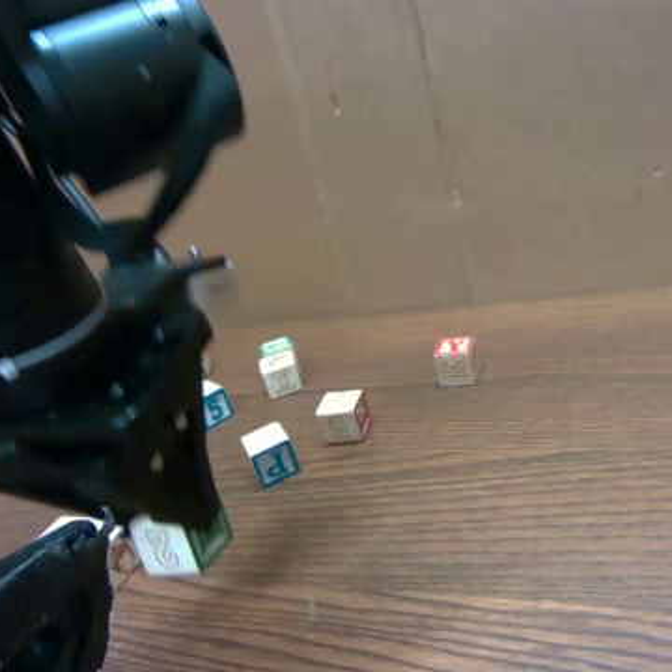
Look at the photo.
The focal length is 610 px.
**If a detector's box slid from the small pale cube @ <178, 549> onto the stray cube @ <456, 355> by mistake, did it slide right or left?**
Right.

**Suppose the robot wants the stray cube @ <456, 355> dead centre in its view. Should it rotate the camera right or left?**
Right.

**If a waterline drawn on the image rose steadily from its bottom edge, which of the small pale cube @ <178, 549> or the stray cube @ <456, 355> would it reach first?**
The small pale cube.

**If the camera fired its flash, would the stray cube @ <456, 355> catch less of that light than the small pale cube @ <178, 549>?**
Yes.

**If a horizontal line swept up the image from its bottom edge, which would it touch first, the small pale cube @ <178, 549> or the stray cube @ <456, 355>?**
The small pale cube.

